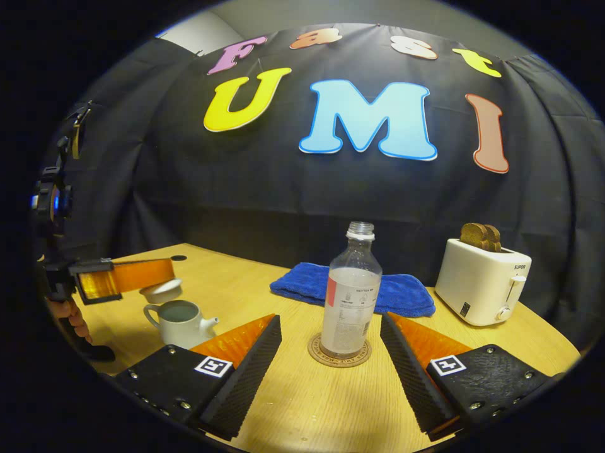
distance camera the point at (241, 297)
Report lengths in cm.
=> around 37.9 cm
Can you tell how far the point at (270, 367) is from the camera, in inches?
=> around 7.5 in
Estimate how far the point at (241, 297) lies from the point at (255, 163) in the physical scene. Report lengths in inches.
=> around 15.8 in
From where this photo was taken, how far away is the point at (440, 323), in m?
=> around 0.267 m
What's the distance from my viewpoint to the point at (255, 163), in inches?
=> around 21.2 in
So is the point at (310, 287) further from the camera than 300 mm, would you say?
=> yes
